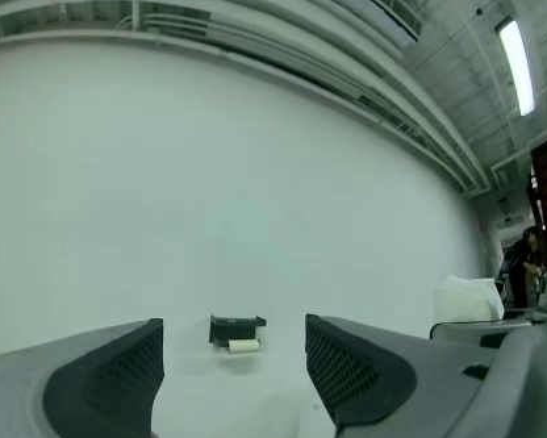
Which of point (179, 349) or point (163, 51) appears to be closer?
point (179, 349)

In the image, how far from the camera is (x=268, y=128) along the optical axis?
103.0cm

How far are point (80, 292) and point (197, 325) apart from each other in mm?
416

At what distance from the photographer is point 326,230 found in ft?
3.276

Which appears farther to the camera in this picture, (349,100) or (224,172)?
(349,100)

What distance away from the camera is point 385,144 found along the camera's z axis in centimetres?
167.2

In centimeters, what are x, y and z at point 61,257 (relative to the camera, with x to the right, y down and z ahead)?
(-69.5, 13.2, 42.2)

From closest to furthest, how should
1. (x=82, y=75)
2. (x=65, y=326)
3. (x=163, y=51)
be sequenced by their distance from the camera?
(x=65, y=326)
(x=82, y=75)
(x=163, y=51)

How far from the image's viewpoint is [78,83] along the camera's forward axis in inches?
22.77

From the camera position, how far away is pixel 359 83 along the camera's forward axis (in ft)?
4.429

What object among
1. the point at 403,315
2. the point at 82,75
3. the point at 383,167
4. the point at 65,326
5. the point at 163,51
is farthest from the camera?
the point at 383,167

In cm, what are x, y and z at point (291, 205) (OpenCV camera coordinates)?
(8.3, -6.1, 93.3)

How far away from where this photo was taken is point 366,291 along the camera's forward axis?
3.391ft

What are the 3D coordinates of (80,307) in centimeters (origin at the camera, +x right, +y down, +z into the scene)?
(-59.9, 29.2, 41.6)

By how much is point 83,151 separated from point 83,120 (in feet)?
0.601

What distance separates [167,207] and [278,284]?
53.0 cm

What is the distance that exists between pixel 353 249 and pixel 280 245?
0.454 meters

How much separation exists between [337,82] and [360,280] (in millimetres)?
1383

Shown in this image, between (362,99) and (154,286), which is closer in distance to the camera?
(154,286)

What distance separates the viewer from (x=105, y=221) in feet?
1.755

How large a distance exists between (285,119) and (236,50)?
645mm

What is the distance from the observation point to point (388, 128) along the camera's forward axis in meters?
1.631

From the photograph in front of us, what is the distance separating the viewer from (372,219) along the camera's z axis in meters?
1.226
